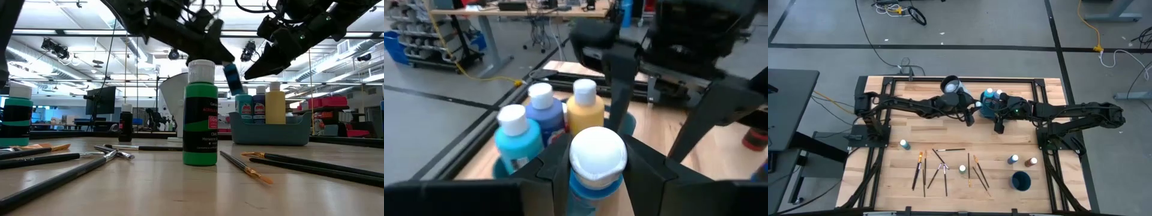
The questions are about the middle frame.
The blue paint bottle located at [596, 165] has a depth from the camera of 8.5 centimeters.
The depth of the spot at [490, 137] is 40.7 centimeters.
Judging by eye, the spot at [526, 12] is 175.2 centimeters from the camera.
The estimated depth of the spot at [477, 61] from the camera is 286.9 centimeters.
